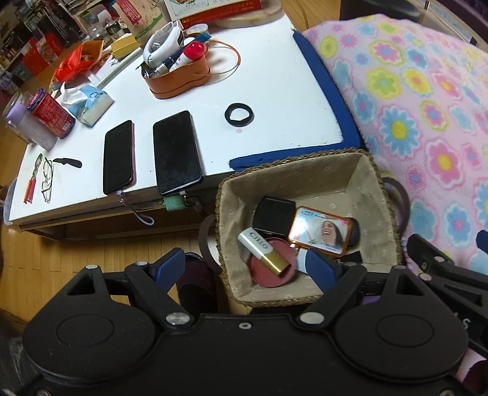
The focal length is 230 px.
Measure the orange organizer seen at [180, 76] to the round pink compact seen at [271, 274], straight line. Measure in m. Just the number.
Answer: 0.401
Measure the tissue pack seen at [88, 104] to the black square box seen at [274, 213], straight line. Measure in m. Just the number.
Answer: 0.503
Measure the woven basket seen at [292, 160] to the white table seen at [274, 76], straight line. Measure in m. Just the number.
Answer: 0.217
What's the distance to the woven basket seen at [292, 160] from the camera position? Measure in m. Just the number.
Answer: 0.316
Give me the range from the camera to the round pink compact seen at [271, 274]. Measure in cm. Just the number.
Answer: 31.2
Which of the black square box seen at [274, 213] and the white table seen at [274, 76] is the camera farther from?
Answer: white table
